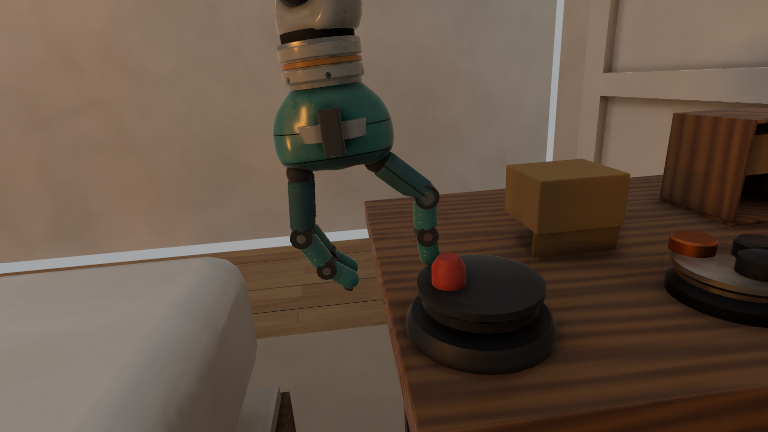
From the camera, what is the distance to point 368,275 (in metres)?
2.194

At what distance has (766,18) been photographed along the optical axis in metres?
0.705

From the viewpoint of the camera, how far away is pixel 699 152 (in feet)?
1.760

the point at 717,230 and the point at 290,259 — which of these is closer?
the point at 717,230

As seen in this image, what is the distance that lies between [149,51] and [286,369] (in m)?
2.057

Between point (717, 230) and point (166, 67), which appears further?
point (166, 67)

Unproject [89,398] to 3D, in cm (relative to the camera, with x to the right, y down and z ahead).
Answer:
(-34.1, 21.1, 46.8)

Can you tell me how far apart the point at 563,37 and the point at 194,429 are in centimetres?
149.5

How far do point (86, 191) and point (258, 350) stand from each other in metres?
1.860

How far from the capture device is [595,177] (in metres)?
0.423

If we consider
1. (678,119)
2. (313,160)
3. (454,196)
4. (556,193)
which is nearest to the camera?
(313,160)

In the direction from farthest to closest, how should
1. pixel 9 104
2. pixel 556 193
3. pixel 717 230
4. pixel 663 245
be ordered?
pixel 9 104 > pixel 717 230 > pixel 663 245 > pixel 556 193

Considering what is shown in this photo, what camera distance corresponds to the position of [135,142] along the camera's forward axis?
2.538 meters

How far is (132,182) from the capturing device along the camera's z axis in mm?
2611

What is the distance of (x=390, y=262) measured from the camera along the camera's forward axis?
18.26 inches

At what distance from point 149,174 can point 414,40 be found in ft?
6.218

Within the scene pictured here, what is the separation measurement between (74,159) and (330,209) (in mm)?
1618

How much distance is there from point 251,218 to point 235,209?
0.120 meters

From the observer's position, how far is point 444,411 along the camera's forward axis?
0.830 feet

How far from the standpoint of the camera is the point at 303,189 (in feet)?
0.984

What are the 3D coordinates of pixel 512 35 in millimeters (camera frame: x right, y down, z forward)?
(822, -1155, 2589)

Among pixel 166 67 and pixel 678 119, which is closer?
pixel 678 119

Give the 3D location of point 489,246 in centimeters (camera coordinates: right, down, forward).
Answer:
(12.8, 3.7, 49.0)
